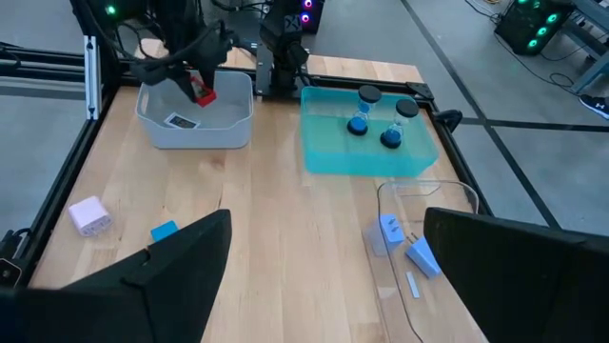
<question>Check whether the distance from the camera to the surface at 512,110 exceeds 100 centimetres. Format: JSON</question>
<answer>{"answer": true}</answer>
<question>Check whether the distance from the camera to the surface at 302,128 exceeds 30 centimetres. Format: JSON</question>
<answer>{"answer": true}</answer>
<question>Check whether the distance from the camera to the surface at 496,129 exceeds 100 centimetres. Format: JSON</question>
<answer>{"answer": true}</answer>
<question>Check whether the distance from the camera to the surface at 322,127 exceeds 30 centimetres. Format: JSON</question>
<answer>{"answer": true}</answer>
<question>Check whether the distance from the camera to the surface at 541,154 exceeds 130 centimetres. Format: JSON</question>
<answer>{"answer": true}</answer>
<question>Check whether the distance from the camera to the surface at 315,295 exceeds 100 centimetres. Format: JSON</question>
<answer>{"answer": false}</answer>
